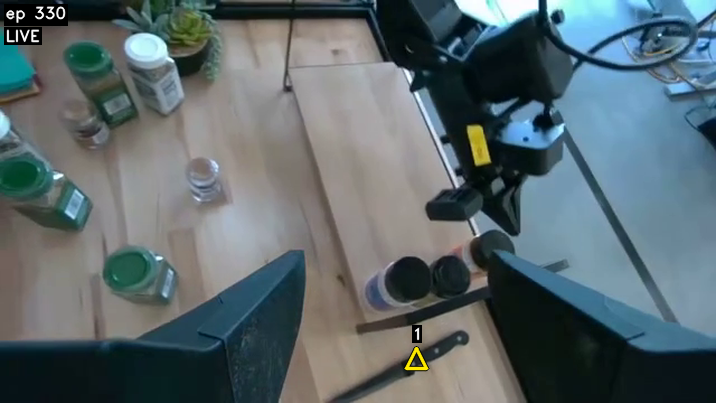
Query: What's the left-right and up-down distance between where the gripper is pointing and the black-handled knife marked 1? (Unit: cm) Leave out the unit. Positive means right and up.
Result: (5.7, -30.3)
